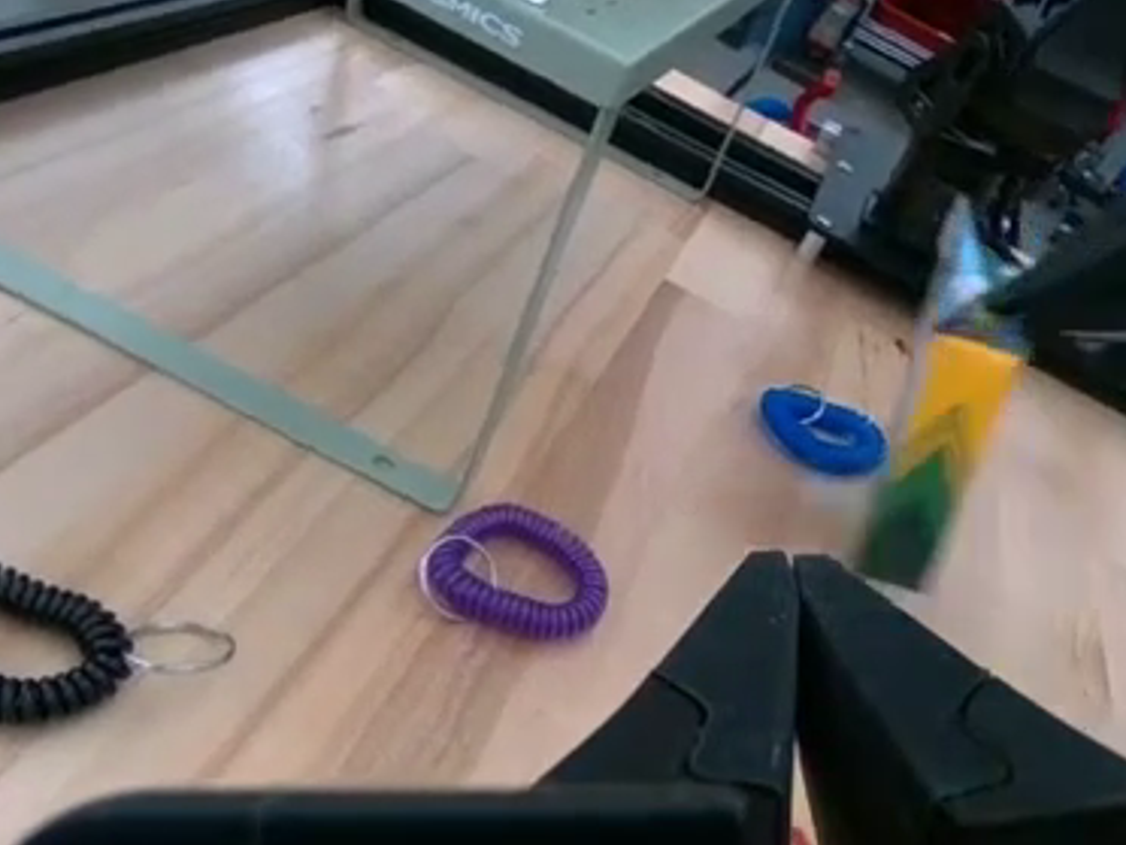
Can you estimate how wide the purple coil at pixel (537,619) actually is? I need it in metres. That'd be about 0.053 m.
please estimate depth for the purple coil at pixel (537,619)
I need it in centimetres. Close to 28.3 cm.
